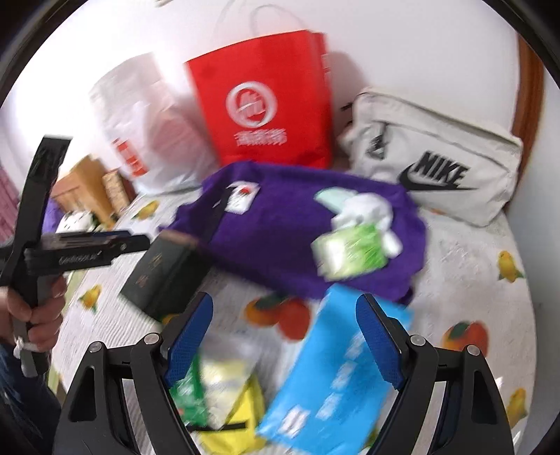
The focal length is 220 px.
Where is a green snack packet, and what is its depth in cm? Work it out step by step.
Position in the image: (350, 251)
Edge pixels: (315, 261), (381, 244)
Span in the image = sqrt((381 - 315)**2 + (261 - 244)**2) = 68 px
Real span ~ 8.0 cm
Distance = focal length * real span / span in the image = 220 * 8.0 / 68 = 25.9 cm
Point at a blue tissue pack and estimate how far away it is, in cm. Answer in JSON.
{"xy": [325, 410], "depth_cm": 12.5}
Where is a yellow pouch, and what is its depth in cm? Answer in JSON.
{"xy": [247, 411], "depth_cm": 15.7}
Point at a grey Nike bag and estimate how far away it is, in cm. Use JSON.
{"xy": [457, 166], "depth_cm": 23.4}
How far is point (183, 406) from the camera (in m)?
0.148
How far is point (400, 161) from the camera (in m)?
0.282
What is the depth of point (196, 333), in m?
0.088
